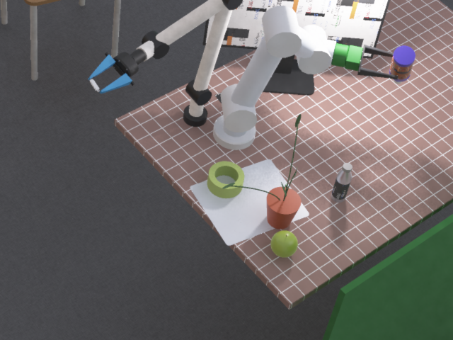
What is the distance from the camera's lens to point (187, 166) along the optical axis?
3.60m

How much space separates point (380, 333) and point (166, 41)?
113.6cm

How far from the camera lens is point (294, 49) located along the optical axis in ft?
10.99

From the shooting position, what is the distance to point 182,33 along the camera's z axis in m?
3.42

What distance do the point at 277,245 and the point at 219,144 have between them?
476mm

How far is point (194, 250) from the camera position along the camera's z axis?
4389mm

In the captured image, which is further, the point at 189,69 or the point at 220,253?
the point at 189,69

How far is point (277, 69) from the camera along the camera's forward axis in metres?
3.89

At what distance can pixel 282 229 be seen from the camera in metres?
3.48

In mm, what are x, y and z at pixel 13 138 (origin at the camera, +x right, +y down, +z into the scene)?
(-888, -132, 4648)

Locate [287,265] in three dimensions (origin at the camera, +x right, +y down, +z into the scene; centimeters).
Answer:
(18.6, 29.2, 338.8)

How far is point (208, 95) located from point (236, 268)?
968 mm

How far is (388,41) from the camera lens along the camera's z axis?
4102mm

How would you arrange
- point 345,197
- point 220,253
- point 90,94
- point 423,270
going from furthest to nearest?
point 90,94
point 220,253
point 345,197
point 423,270

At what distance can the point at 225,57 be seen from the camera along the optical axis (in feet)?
16.79

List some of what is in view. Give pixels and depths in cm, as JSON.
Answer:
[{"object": "bottle", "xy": [342, 183], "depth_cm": 350.4}]

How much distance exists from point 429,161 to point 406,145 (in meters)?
0.10

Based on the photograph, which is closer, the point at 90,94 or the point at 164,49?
the point at 164,49
